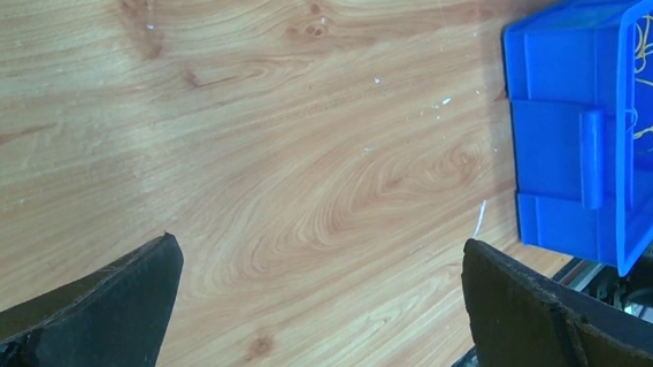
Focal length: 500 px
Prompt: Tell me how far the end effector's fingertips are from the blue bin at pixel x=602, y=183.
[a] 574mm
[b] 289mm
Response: b

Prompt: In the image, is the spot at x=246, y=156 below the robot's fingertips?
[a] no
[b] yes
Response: a

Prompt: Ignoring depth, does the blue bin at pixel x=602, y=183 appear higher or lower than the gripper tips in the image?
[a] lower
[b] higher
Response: b

